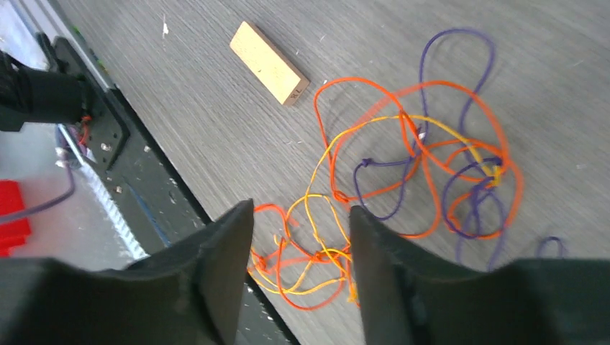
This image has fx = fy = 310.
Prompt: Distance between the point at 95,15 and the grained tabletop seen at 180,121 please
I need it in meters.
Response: approximately 0.205 m

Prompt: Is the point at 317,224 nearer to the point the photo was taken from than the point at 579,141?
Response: no

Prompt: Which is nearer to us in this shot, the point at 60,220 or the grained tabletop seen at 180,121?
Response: the grained tabletop seen at 180,121

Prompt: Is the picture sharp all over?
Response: No, it's a bit soft overall, and the gripper fingers in the foreground are blurry.

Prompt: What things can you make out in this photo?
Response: I can see orange, yellow and purple cords, a small tan block, a tabletop, dark gripper fingers, black equipment and a red object.

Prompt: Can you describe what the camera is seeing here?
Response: Two dark gripper fingers reach over a grey-brown tabletop where orange, yellow and purple cords lie in a loose tangle. A small tan block sits on the table away from the cords. Beyond the table's dark edge on the left are some black equipment and a bright red object.

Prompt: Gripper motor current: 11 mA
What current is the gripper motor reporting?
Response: 11 mA

